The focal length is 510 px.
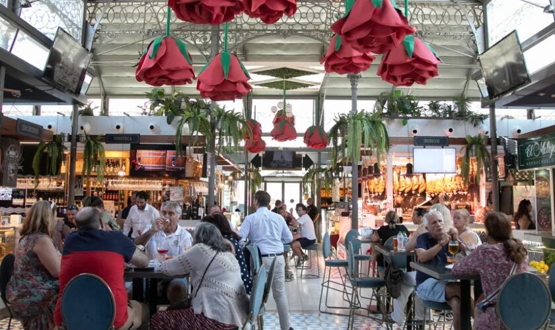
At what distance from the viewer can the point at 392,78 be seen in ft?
9.59

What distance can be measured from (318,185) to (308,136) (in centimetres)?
870

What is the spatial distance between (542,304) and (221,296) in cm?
212

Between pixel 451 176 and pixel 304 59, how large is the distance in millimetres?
5762

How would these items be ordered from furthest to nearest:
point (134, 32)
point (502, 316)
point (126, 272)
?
point (134, 32) → point (126, 272) → point (502, 316)

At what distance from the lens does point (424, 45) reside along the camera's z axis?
2.73 meters

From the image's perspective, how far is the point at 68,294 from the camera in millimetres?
3250

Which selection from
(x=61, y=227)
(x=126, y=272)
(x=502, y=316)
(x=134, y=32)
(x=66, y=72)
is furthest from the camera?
(x=134, y=32)

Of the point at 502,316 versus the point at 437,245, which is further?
the point at 437,245

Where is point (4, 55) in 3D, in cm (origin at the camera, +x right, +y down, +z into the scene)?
(-391, -157, 736)

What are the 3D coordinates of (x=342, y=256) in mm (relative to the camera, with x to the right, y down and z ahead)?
(1552, 2182, 12219)

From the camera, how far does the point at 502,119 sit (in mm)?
12570

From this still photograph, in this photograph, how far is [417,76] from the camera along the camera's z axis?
113 inches

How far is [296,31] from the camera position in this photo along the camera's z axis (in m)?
10.6

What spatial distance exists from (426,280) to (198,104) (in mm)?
6710

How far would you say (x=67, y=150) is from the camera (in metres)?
11.8

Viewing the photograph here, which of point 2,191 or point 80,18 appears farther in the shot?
point 2,191

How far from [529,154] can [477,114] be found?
2.15 metres

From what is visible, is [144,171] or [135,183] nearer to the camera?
[144,171]

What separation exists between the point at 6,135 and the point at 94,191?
5312 millimetres

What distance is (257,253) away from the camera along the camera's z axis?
5465 mm

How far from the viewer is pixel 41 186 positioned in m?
13.6

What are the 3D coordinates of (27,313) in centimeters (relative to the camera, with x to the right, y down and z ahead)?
(-192, 114, 393)
